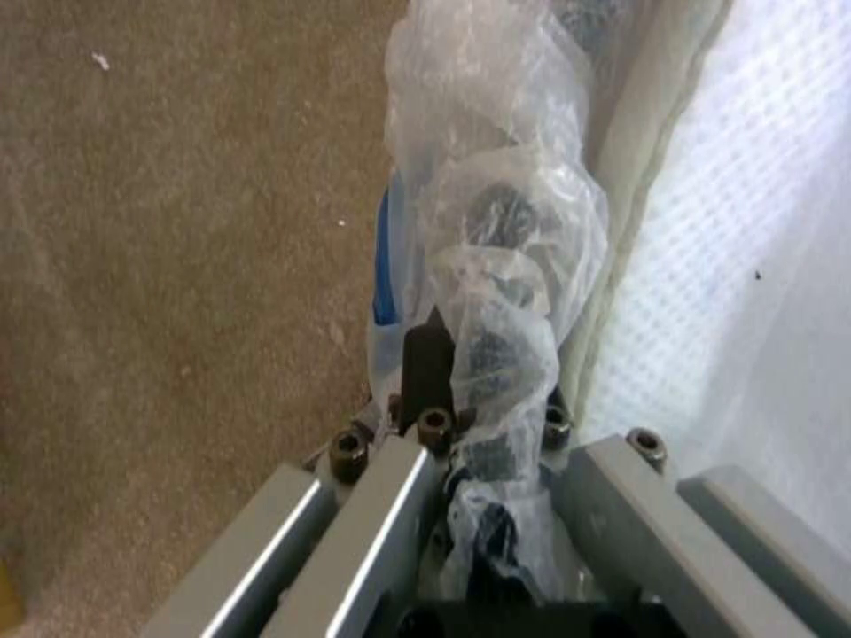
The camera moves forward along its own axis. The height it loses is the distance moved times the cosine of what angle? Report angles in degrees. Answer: 18
